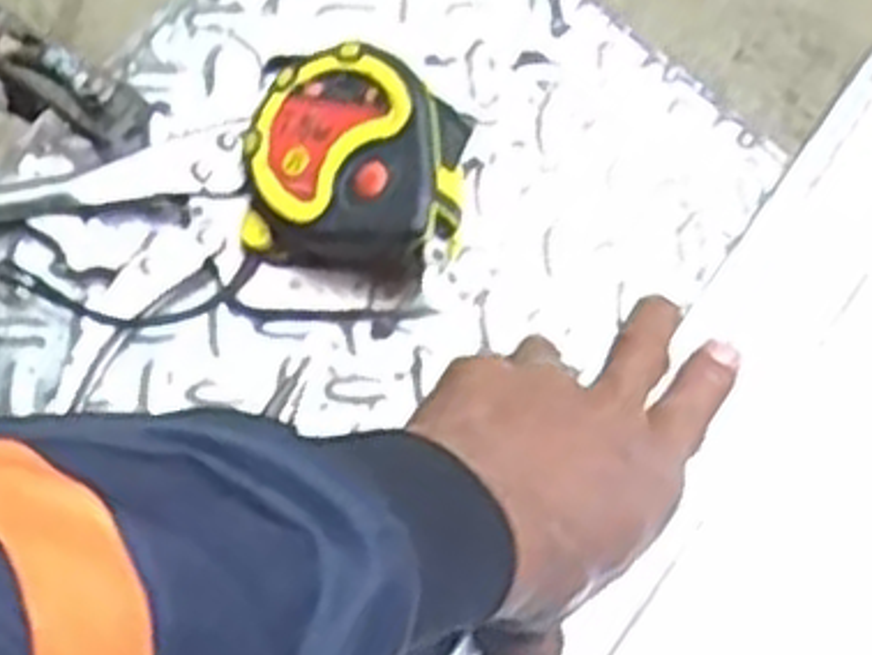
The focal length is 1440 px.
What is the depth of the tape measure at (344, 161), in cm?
54.6
